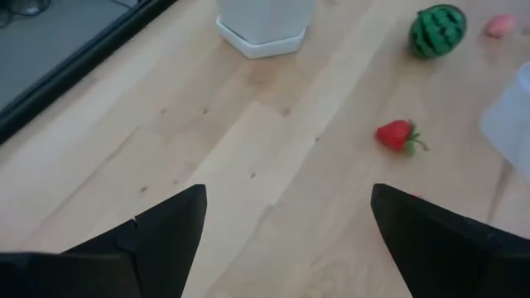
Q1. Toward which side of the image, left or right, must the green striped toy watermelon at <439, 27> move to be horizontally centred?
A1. left

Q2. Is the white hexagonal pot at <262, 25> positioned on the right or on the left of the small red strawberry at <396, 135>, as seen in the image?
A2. left

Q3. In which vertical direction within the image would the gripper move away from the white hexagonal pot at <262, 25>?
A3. down

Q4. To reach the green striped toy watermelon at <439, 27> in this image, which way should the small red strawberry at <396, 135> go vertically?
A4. up

